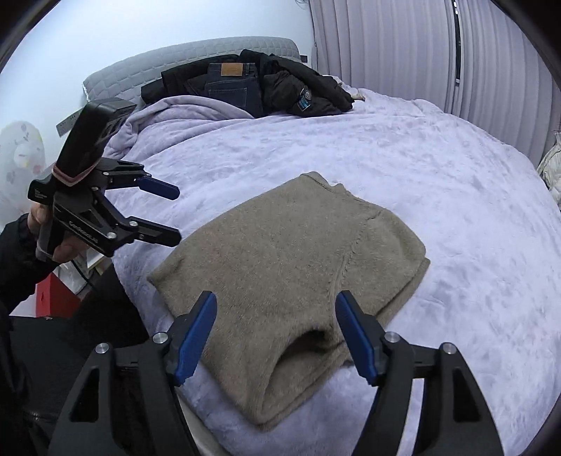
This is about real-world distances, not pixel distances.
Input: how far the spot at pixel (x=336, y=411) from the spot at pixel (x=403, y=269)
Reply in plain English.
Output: The spot at pixel (x=336, y=411) and the spot at pixel (x=403, y=269) sit about 5.6 inches from each other.
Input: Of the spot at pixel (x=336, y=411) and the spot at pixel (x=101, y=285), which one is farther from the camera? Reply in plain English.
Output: In this photo, of the spot at pixel (x=101, y=285) and the spot at pixel (x=336, y=411), the more distant one is the spot at pixel (x=101, y=285).
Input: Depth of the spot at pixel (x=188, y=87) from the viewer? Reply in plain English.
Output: Judging by eye, the spot at pixel (x=188, y=87) is 27.6 inches from the camera.
